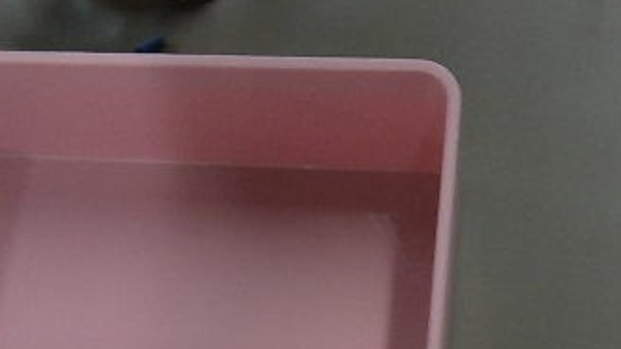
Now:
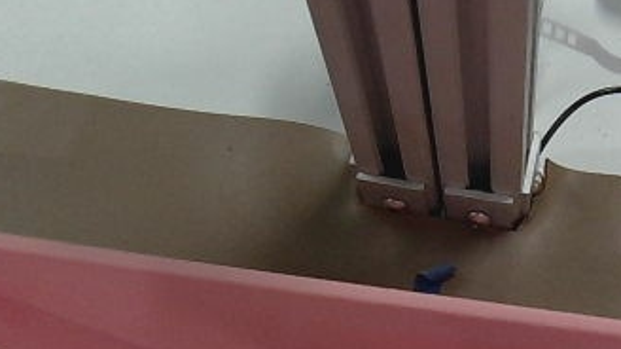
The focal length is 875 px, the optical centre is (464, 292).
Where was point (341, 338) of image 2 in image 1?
[23, 95]
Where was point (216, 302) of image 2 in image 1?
out of view
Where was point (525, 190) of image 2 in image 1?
out of view
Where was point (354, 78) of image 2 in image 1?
out of view
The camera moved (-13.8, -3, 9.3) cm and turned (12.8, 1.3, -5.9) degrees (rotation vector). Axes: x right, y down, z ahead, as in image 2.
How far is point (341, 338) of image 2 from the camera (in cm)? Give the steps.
In image 1: (23, 95)
Lens distortion: small
Without the rotation = (23, 95) rotated by (-12.8, -1.3, 5.9) degrees = (24, 248)
Disparity in x = 24 - 341 = -317 px
Pixels from centre = 24 - 464 = -440 px
Depth = (focal length * move right - pixels from centre * move ahead) / disparity = (875 * (-13.8) - (-440) * 9.3) / (-317) = (-12075 - (-4092)) / (-317) = -7983 / (-317) = 25.2 cm
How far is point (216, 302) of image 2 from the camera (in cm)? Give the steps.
In image 1: out of view, so can't triangulate
Depth ~ 24.3 cm
